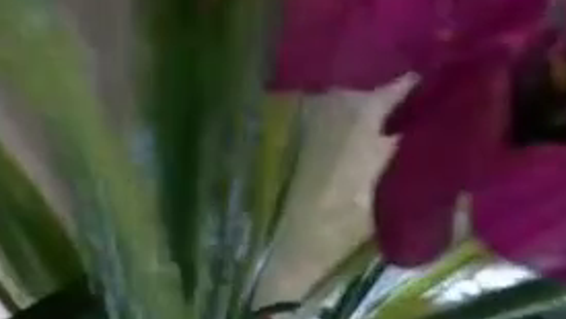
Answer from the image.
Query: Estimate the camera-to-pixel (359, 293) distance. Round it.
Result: 10 centimetres
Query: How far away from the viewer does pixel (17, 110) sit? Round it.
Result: 10 centimetres
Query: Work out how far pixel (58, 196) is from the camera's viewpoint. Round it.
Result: 10 centimetres
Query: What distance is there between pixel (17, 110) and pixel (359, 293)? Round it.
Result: 6 centimetres
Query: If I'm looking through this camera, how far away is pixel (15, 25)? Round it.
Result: 9 centimetres
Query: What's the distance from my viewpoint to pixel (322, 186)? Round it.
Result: 10 centimetres
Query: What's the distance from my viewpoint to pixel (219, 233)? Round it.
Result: 10 centimetres
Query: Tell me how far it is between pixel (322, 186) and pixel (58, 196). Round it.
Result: 4 centimetres
